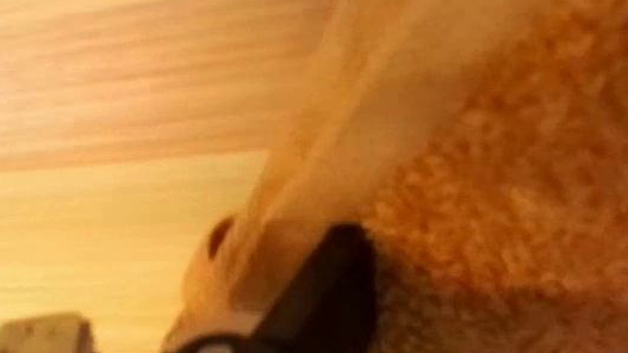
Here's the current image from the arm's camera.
Input: How far does the camera sit from the spot at (x=350, y=191)?
Output: 0.138m
Input: Which has more distance from the camera: the spot at (x=111, y=42) or the spot at (x=579, y=296)?
Output: the spot at (x=111, y=42)
Input: Please report the distance between the lens and the spot at (x=540, y=279).
Output: 0.130m
Input: Length of the straight line joining the spot at (x=287, y=22) and the spot at (x=579, y=296)?
Output: 0.063m
Input: What depth does the camera see the spot at (x=69, y=262) at?
Output: 0.198m
